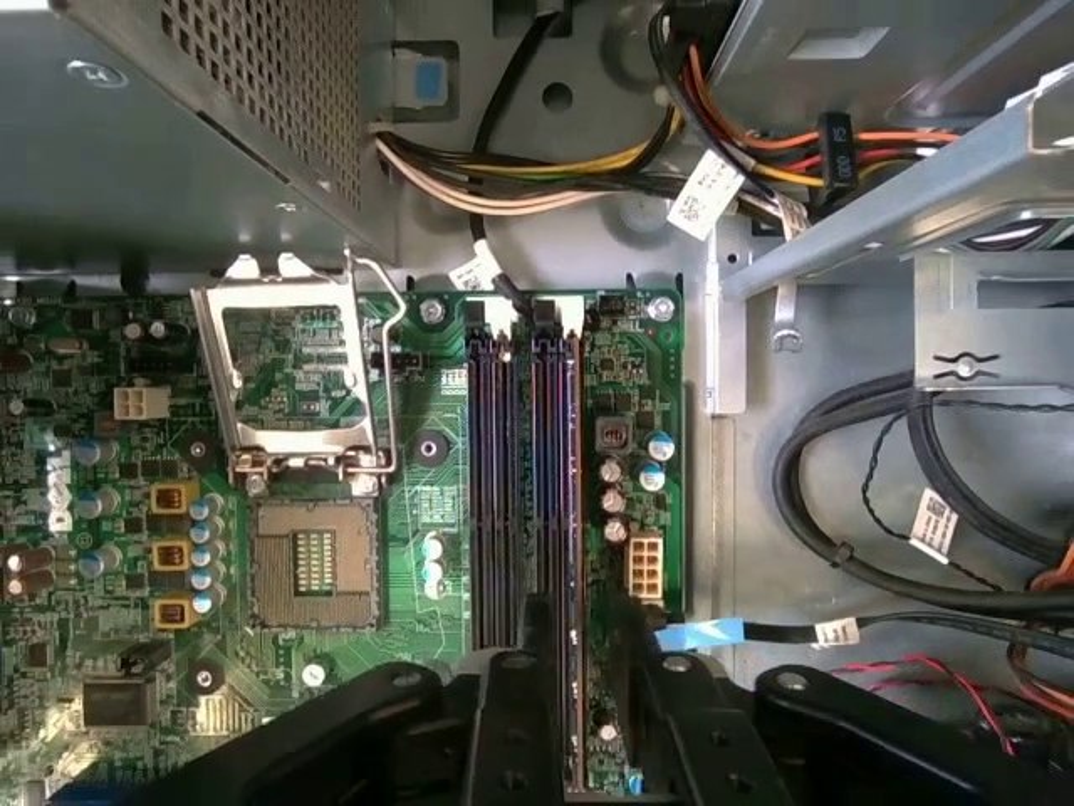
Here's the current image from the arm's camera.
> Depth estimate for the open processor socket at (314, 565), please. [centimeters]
21.3 cm.
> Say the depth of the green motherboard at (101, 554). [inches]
8.2 in.
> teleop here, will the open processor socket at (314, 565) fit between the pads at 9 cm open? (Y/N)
Y.
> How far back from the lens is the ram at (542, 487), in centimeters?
20.4 cm.
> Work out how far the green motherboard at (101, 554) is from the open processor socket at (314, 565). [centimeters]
6.7 cm.
